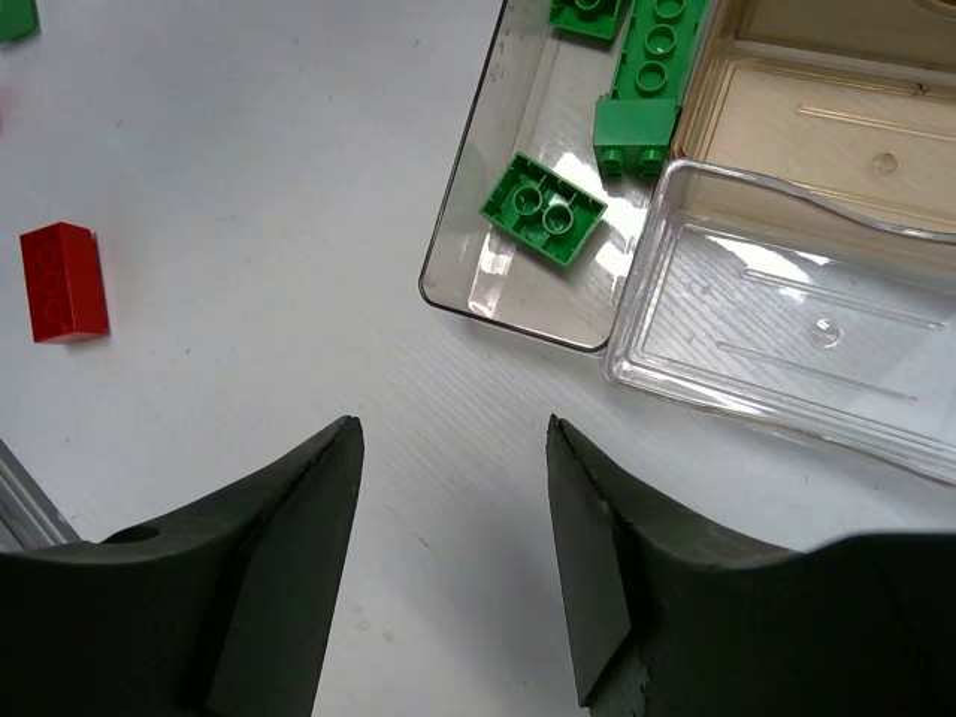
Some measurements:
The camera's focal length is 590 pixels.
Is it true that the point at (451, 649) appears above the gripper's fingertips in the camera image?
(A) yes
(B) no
(B)
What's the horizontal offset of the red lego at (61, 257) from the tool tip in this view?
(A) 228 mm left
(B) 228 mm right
(A)
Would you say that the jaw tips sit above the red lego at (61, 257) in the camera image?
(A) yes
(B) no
(B)
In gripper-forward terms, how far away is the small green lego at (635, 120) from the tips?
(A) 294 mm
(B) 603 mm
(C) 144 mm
(C)
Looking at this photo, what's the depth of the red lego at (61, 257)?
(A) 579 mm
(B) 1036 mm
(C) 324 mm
(C)
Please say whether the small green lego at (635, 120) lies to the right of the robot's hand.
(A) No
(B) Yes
(B)
